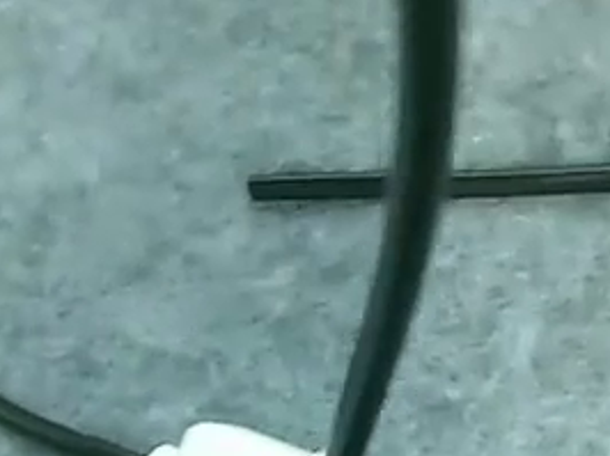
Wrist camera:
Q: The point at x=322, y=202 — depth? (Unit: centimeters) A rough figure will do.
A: 19 cm.
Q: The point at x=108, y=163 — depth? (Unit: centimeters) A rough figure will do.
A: 21 cm.
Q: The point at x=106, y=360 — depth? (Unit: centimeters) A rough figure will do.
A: 20 cm.
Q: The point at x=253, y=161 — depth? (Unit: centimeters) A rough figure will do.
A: 20 cm.
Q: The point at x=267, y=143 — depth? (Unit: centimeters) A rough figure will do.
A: 20 cm.
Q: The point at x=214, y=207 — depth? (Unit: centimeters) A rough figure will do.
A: 20 cm.
